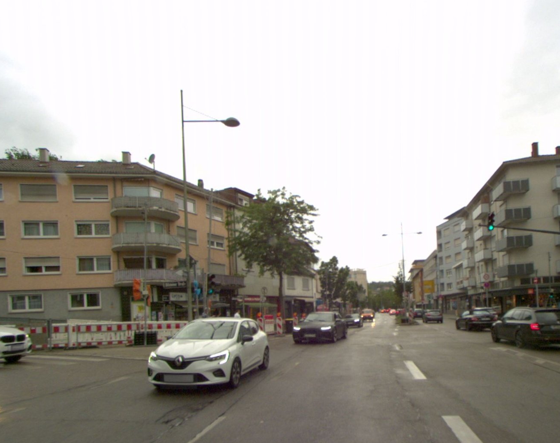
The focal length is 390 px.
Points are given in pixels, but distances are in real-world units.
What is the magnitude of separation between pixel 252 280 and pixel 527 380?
119 feet

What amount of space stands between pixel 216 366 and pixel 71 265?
28.5m

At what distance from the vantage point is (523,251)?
3748 cm

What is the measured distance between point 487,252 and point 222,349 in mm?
45653

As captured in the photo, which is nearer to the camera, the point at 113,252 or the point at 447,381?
the point at 447,381

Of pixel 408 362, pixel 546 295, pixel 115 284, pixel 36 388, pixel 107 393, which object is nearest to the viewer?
pixel 107 393

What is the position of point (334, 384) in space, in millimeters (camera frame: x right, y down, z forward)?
(1208, 3496, 7868)

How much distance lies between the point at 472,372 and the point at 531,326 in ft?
15.8

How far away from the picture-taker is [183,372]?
713cm

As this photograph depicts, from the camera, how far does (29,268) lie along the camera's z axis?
32411 mm

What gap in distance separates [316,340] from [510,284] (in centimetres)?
3219

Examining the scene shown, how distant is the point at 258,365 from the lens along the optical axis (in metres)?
9.29

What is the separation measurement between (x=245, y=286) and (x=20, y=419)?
3291 cm

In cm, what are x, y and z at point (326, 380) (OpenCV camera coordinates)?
(110, 365, 850)

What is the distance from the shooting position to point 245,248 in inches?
1414

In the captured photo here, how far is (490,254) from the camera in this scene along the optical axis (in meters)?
44.8

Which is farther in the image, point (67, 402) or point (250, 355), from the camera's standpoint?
point (250, 355)

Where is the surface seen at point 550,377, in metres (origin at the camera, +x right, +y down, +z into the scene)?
(5.91, 3.28, 7.32)

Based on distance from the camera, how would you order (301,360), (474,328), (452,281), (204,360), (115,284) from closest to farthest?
(204,360) → (301,360) → (474,328) → (115,284) → (452,281)

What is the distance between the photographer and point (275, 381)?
8691 mm

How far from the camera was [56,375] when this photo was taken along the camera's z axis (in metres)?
10.9

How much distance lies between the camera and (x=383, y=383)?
7.67 meters

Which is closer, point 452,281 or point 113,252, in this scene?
point 113,252
